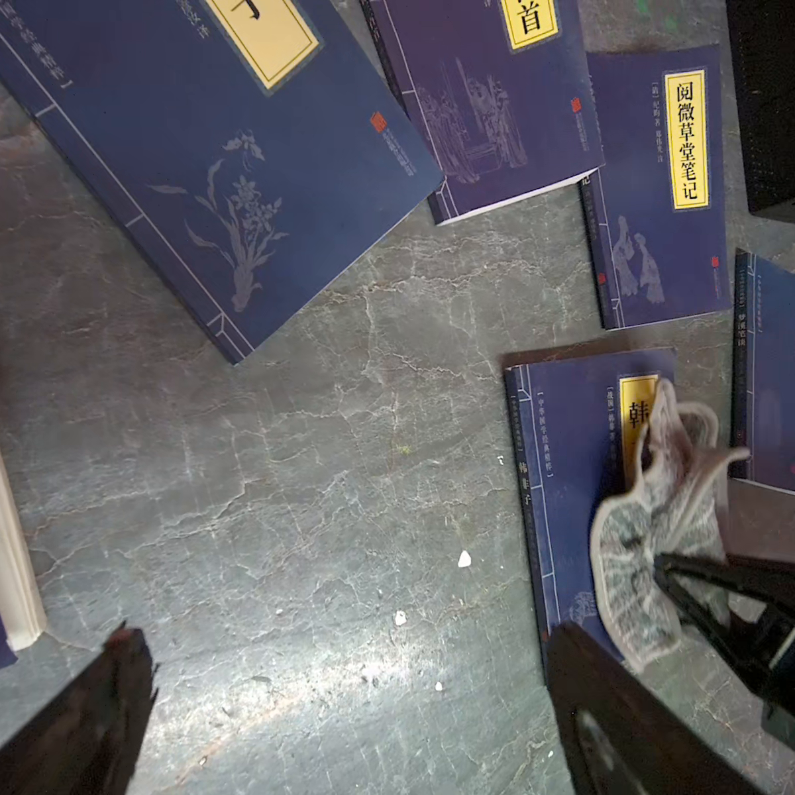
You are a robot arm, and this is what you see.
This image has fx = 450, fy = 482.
<question>Would a 330 millimeters advance of the TCP along its approach vector fall short of the grey cloth @ (662,517)?
a: Yes b: No</question>
<answer>b</answer>
<question>What two moves in the plane normal to the approach direction would put the TCP in line with the book @ (220,114)?
a: right by 58 millimeters, up by 102 millimeters b: right by 58 millimeters, down by 102 millimeters c: left by 58 millimeters, up by 102 millimeters d: left by 58 millimeters, down by 102 millimeters</question>
<answer>c</answer>
<question>Exercise: find the lateral displacement from the fingertips to the grey cloth @ (662,517).
a: right by 194 millimeters b: left by 194 millimeters</question>
<answer>a</answer>
<question>Next target the yellow title label @ (684,87): what gripper-frame move gets the fingertips there?
a: left by 251 millimeters, up by 130 millimeters, forward by 333 millimeters b: right by 251 millimeters, down by 130 millimeters, forward by 333 millimeters c: left by 251 millimeters, down by 130 millimeters, forward by 333 millimeters d: right by 251 millimeters, up by 130 millimeters, forward by 333 millimeters</question>
<answer>d</answer>
